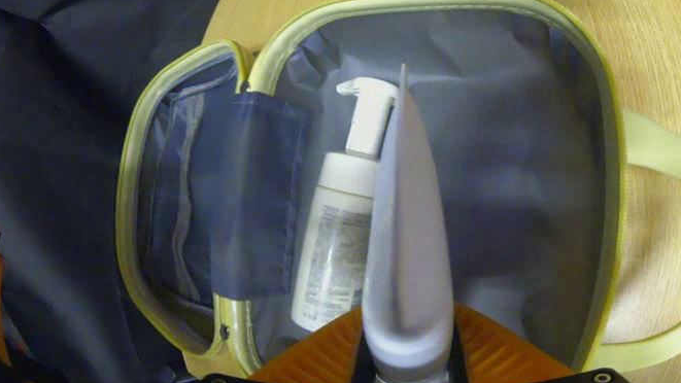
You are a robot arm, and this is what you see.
Range to the spot at 447,114?
around 7.8in
how far away is the spot at 303,160 from the camera in this shot
around 9.7in
distance the spot at 165,135 and the spot at 227,40
around 6.2in
